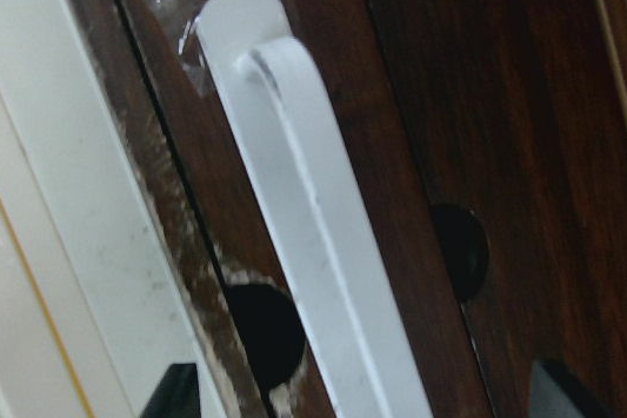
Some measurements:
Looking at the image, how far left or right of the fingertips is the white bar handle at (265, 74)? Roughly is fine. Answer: 0.03 meters to the left
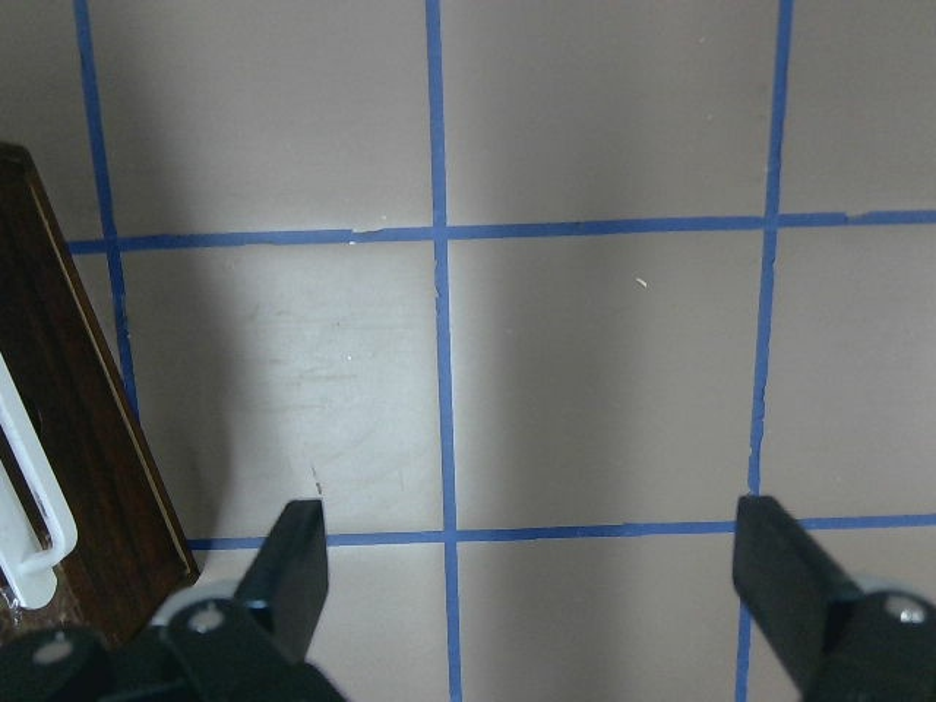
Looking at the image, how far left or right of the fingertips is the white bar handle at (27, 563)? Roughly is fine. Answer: 0.25 meters to the left
